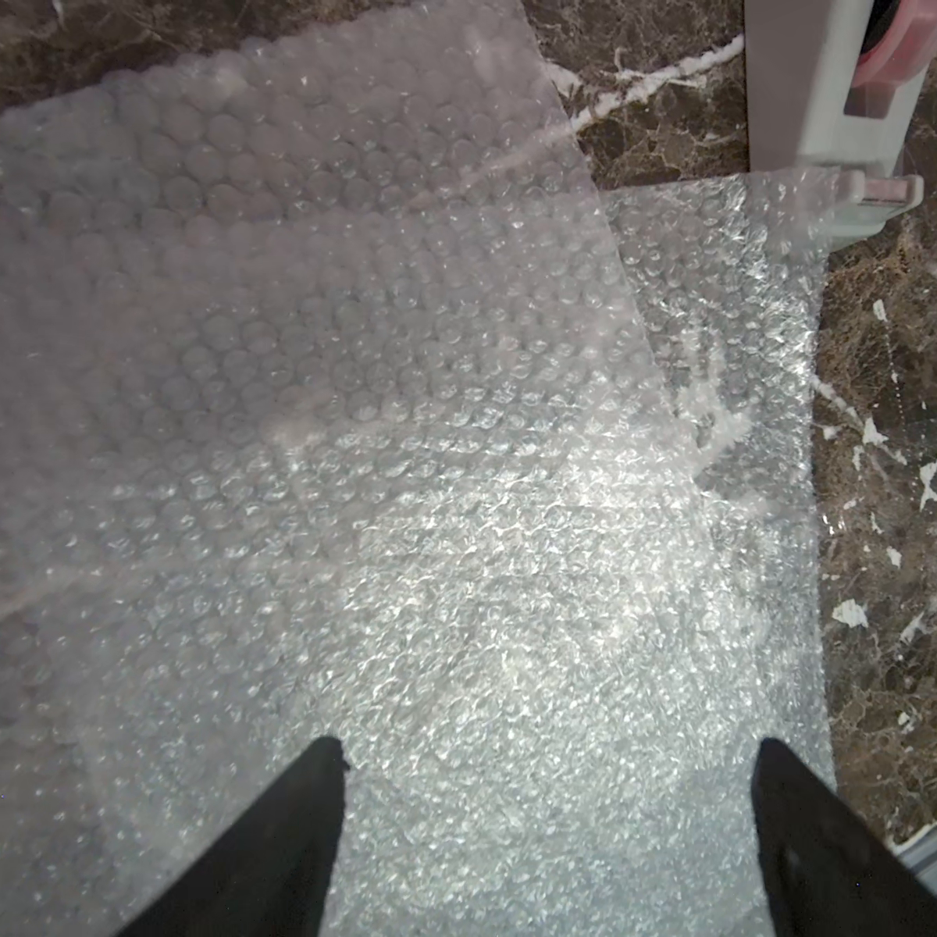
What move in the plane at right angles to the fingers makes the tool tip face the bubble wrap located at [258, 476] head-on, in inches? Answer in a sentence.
For the TCP to aim directly at the bubble wrap located at [258, 476], the required in-plane correction is 3.8 in left and 0.2 in up.
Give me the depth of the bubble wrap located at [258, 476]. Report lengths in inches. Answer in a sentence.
From where the picture was taken, the bubble wrap located at [258, 476] is about 7.0 in away.
